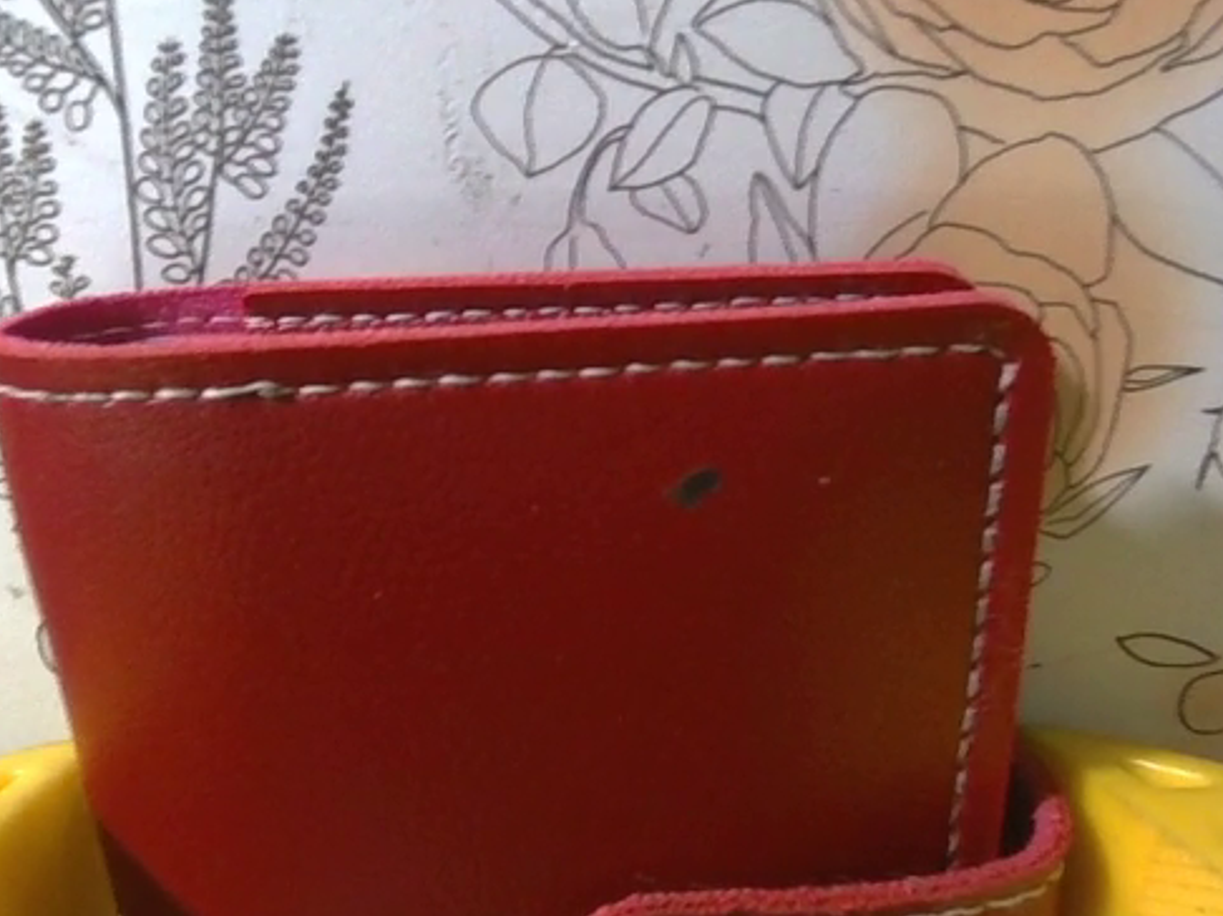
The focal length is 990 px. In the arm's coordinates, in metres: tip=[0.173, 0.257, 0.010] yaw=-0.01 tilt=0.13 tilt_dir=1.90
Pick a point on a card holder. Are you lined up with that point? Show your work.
Card holder: pixel (522, 660)
Going straight down, the gripper lands at: (566, 781)
Error right in the image ≈ -0.001 m
Error up in the image ≈ 0.027 m
Image right, in the arm's axes = (cos(yaw), sin(yaw)) = (cos(-0.01), sin(-0.01)) = (1.000, -0.010)
Image up, in the arm's axes = (-sin(yaw), cos(yaw)) = (0.010, 1.000)
Move = error right · image right + error up · image up = -0.001 · (1.000, -0.010) + 0.027 · (0.010, 1.000) = (-0.001, 0.027) m
New position = tip + move = (0.173, 0.257) + (-0.001, 0.027) = (0.172, 0.284) m
Length of the move = √((-0.001)² + 0.027²) = 0.027 m
Lined up (within 0.02 m)? 0.027 ≥ 0.02, so no
